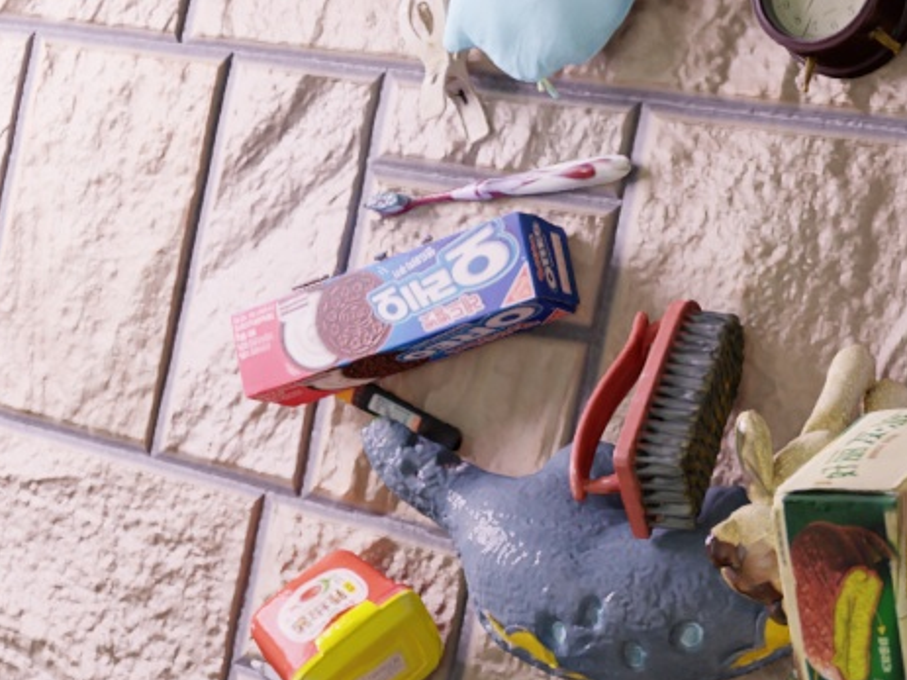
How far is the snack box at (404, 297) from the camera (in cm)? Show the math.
Edges: (237, 367), (570, 253)
Actual size across the view ≈ 20.9 cm
Size in the image = √((570 - 237)² + (367 - 253)²) = 352 px
Focal length ≈ 1800 px
Depth = focal length × actual size / size in the image = 1800 × 20.9 / 352 = 106.9 cm
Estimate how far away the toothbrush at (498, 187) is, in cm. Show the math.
Edges: (373, 212), (635, 168)
Actual size across the view ≈ 15.9 cm
Size in the image = √((635 - 373)² + (212 - 168)²) = 266 px
Depth = focal length × actual size / size in the image = 1800 × 15.9 / 266 = 107.6 cm
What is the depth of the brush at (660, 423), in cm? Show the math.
Edges: (707, 309), (633, 535)
Actual size across the view ≈ 12.7 cm
Size in the image = √((707 - 633)² + (535 - 309)²) = 238 px
Depth = focal length × actual size / size in the image = 1800 × 12.7 / 238 = 96.1 cm
